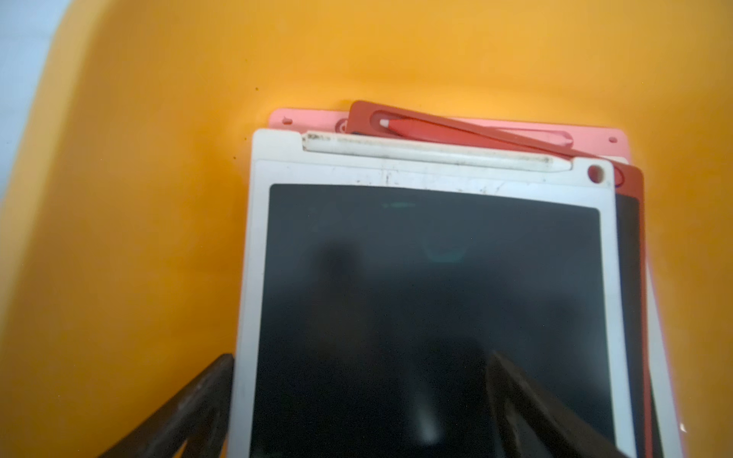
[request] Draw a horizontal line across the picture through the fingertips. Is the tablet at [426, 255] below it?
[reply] No.
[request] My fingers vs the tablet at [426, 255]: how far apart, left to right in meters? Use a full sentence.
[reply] Compared with the fingertips, the tablet at [426, 255] sits off to the side by 0.026 meters to the right.
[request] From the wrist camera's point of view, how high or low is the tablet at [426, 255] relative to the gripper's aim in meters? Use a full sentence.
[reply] The vertical component of the tablet at [426, 255]'s offset from the gripper axis, in the wrist image, is 0.030 meters up.
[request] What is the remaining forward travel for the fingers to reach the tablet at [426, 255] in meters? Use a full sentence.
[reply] Ignoring sideways offset, the tablet at [426, 255] is ahead of the fingertips along the gripper's pointing direction by 0.026 meters.
